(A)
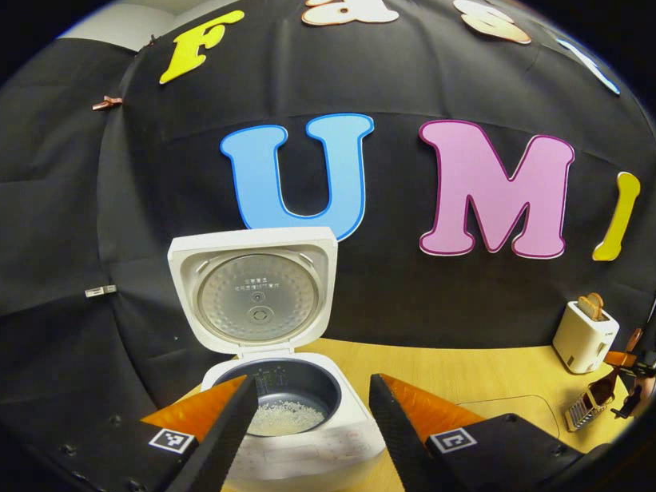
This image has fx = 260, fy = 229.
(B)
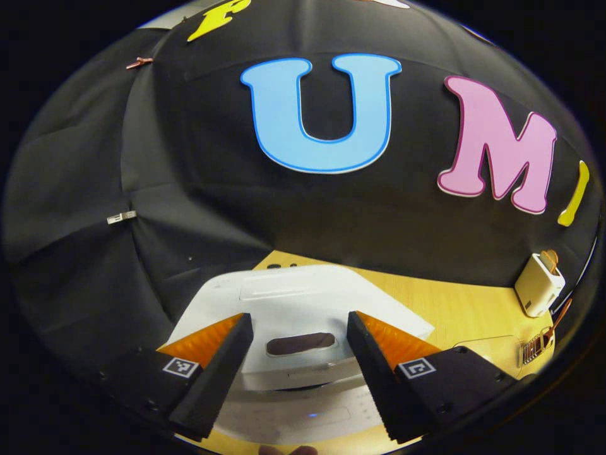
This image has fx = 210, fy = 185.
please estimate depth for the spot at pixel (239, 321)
around 0.130 metres

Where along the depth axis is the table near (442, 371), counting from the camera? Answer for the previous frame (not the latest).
around 0.521 metres

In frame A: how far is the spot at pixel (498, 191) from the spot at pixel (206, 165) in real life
around 0.635 metres

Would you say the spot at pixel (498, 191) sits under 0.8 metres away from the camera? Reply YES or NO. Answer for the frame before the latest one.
YES

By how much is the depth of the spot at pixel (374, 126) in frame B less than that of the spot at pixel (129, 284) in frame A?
0.295 metres

